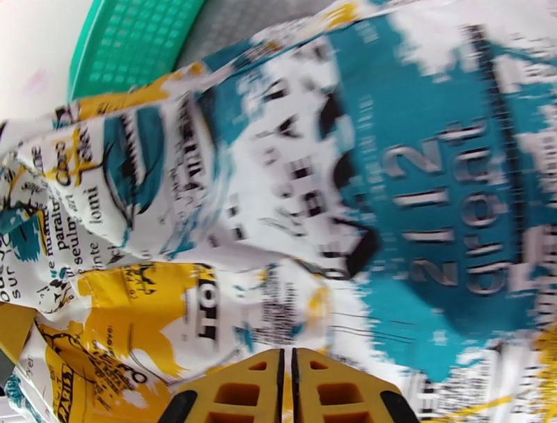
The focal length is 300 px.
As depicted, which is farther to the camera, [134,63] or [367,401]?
[134,63]

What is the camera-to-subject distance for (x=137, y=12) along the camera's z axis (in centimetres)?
17.5

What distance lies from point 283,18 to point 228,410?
205 millimetres

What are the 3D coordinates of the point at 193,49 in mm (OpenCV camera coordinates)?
(-88, -154, 232)

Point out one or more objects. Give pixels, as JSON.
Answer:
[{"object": "printed fabric", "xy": [293, 208]}]

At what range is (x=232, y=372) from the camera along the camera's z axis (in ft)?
0.232

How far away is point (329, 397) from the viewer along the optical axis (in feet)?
0.227

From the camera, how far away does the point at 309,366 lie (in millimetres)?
75

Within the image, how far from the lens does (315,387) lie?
0.210 ft

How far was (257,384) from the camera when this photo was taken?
6.6 centimetres

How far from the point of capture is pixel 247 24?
0.605 ft

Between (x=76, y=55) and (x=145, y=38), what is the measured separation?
0.802ft

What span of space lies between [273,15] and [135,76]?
0.472 feet

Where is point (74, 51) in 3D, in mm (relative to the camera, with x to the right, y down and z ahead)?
(-342, -259, 308)

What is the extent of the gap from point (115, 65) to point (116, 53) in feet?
0.038

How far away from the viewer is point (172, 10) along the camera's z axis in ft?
0.657
